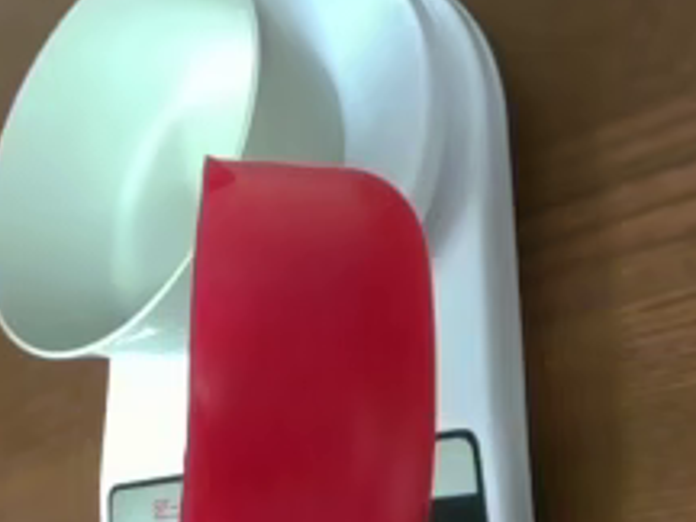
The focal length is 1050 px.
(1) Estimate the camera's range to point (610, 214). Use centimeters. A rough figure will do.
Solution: 27 cm
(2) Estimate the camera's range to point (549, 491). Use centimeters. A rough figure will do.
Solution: 26 cm
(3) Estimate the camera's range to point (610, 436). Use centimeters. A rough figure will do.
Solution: 26 cm
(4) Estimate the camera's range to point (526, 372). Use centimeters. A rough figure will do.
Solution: 28 cm
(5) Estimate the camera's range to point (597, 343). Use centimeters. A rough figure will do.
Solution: 27 cm
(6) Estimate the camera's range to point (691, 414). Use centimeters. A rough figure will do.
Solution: 25 cm
